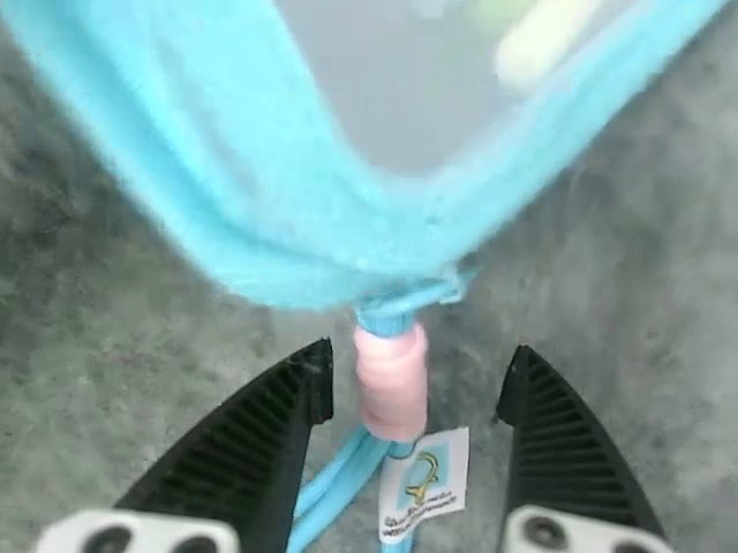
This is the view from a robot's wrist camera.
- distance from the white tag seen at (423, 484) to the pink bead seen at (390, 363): 54 millimeters
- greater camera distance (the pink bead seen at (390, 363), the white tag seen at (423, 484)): The white tag
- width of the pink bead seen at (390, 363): 16 millimeters
